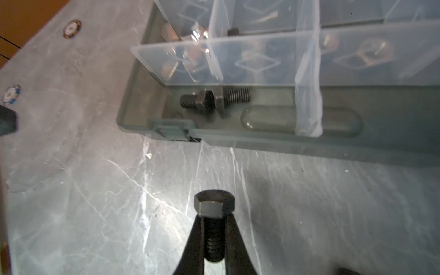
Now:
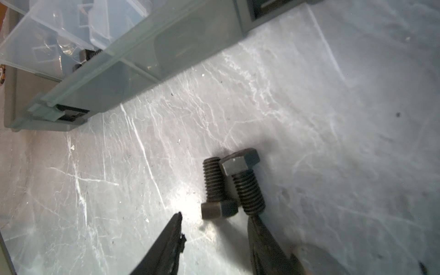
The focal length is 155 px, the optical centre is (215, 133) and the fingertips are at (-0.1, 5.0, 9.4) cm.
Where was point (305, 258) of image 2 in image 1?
out of view
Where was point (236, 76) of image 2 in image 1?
[389, 194]
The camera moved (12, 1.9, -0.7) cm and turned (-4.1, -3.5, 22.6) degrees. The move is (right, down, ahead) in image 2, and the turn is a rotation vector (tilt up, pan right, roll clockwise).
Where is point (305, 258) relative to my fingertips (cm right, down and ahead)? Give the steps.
In image 1: out of view, so can't triangulate
Depth by eye ~ 7.4 cm
Right of the camera ~ 4.4 cm
Down from the camera ~ 5.7 cm
From the fingertips = (right, down, depth) - fingertips = (4.4, 5.7, 7.4) - (-0.1, 5.0, 9.4) = (4.5, 0.7, -2.0) cm
Would closing now pinch that exact spot? maybe
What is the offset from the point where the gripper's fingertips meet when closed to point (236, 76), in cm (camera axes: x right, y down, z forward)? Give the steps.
In image 1: (389, 194)
Lens distortion: small
Without the rotation = (389, 194) rotated by (4.1, 3.5, -22.6) degrees = (419, 109)
Shift in x = 419 - 236 = 183 px
Pixels from centre = 419 - 215 = 204 px
Depth = (focal length * move right - pixels from centre * move ahead) / shift = (155 * 12 - 204 * (-0.7)) / 183 = (1860 - (-142.8)) / 183 = 2002.8 / 183 = 10.9 cm
Right of the camera ~ 1.5 cm
Down from the camera ~ -3.8 cm
From the fingertips = (right, down, depth) - fingertips = (1.5, -3.8, 10.9) - (-0.1, 5.0, 9.4) = (1.6, -8.8, 1.5) cm
Would closing now pinch that exact spot? no
